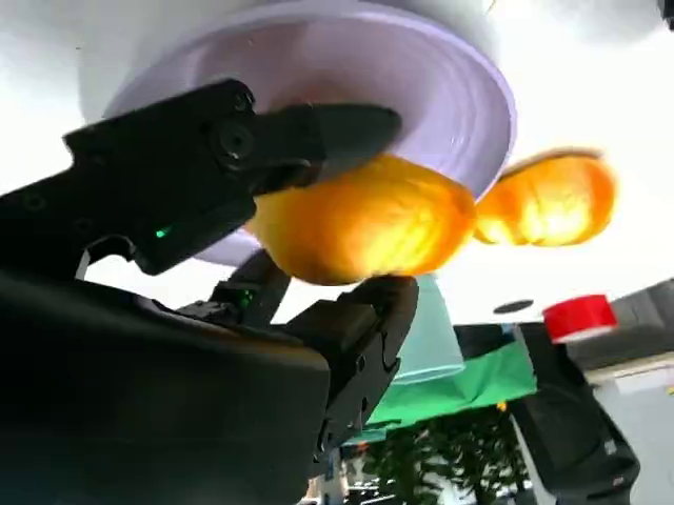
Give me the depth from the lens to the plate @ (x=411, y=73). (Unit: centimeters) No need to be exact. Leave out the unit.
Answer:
17
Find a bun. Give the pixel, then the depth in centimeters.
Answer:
(x=548, y=199), 26 cm
